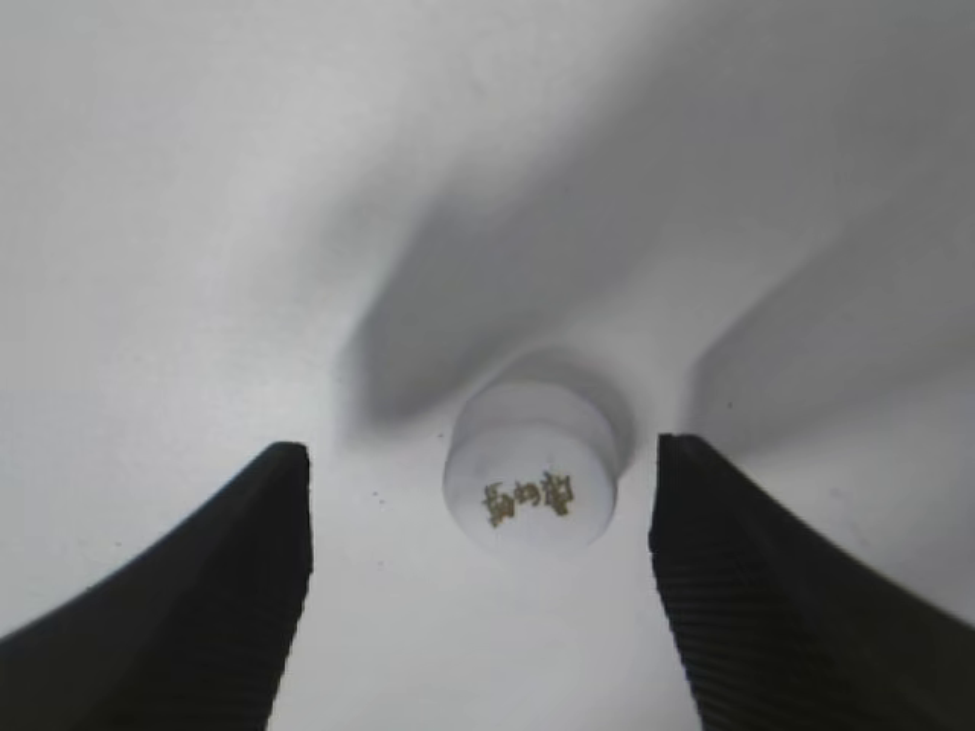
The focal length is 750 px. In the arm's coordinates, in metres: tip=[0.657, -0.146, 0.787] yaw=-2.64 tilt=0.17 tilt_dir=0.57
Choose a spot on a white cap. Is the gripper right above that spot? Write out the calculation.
White cap: at (532, 491)
Where the gripper would land: (483, 494)
Offset right in the picture ≈ 0.009 m
Offset up in the picture ≈ 0.010 m
Picture right, in the arm's axes = (cos(yaw), sin(yaw)) = (cos(-2.64), sin(-2.64)) = (-0.877, -0.481)
Picture up, in the arm's axes = (-sin(yaw), cos(yaw)) = (0.481, -0.877)
Move = offset right × picture right + offset up × picture up = 0.009 × (-0.877, -0.481) + 0.010 × (0.481, -0.877) = (-0.003, -0.013) m
Target = tip + move = (0.657, -0.146) + (-0.003, -0.013) = (0.654, -0.159) m
Distance to move = √((-0.003)² + (-0.013)²) = 0.013 m
Lined up (within 0.02 m)? 0.013 < 0.02, so yes
